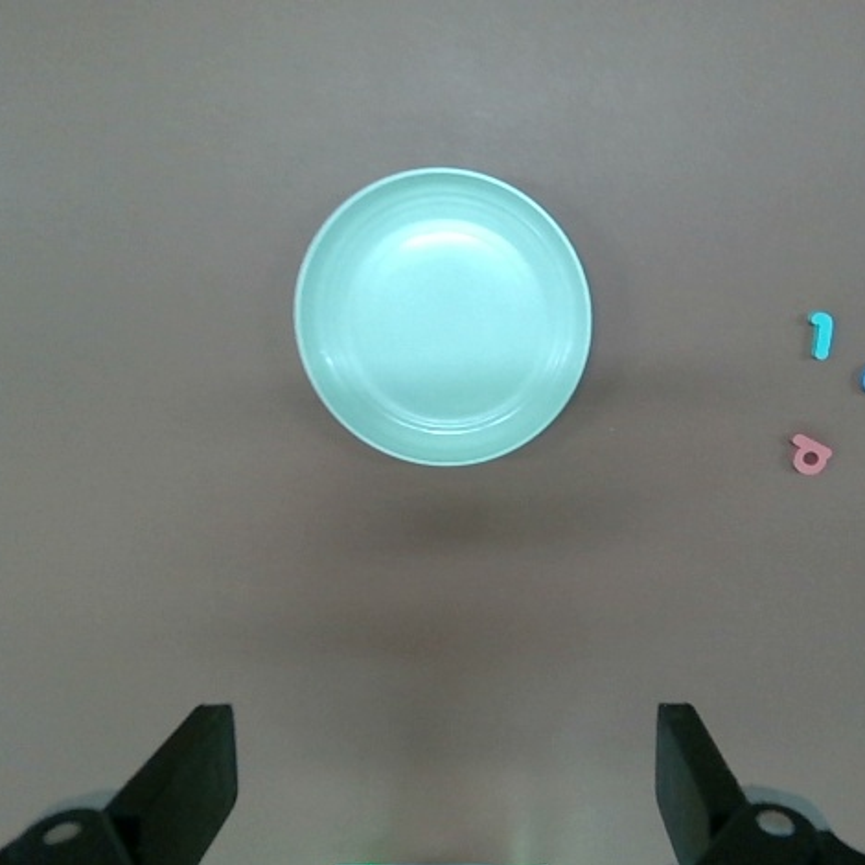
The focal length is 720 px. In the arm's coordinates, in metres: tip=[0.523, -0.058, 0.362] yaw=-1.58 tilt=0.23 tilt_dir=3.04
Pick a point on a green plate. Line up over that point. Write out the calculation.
Green plate: at (446, 319)
Spot straight below the gripper: (488, 376)
Gap right in the picture ≈ -0.028 m
Gap up in the picture ≈ 0.041 m
Picture right, in the arm's axes = (cos(yaw), sin(yaw)) = (cos(-1.58), sin(-1.58)) = (-0.009, -1.000)
Picture up, in the arm's axes = (-sin(yaw), cos(yaw)) = (1.000, -0.009)
Move = gap right × picture right + gap up × picture up = -0.028 × (-0.009, -1.000) + 0.041 × (1.000, -0.009) = (0.041, 0.028) m
Goal = tip + move = (0.523, -0.058) + (0.041, 0.028) = (0.564, -0.030) m
Distance to move = √(0.041² + 0.028²) = 0.050 m
Lined up already (within 0.02 m)? 0.050 ≥ 0.02, so no
